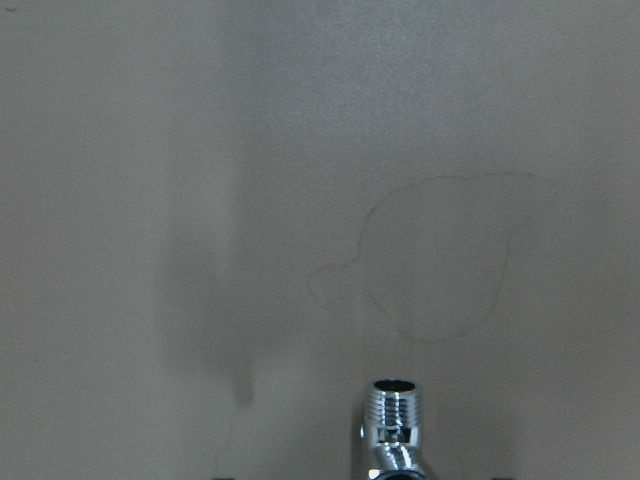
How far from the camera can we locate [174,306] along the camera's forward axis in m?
0.199

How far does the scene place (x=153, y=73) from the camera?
0.648 feet

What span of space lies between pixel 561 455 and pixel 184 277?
17.6 centimetres

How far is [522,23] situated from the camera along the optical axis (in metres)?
0.190

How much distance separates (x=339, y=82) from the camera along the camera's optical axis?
19.4cm

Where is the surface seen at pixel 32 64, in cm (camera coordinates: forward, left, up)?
(20.0, 12.5, 7.6)

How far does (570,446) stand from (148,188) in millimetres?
209

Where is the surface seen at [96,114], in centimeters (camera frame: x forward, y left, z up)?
(19.9, 9.7, 5.3)

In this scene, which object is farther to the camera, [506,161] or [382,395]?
[506,161]

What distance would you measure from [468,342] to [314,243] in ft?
0.252

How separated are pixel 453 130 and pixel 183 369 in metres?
0.153

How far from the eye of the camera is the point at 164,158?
0.650 feet

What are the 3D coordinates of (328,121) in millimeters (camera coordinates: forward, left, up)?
(195, -3, 49)

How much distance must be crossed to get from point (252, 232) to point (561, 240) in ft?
0.424

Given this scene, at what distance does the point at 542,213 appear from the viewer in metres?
0.191

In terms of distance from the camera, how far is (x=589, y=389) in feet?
0.629

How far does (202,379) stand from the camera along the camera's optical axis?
7.83 inches

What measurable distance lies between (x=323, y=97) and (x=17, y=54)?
0.135 meters

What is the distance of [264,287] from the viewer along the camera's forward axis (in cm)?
19.7

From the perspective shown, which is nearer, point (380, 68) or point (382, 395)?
point (382, 395)

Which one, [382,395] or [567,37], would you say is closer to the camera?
[382,395]
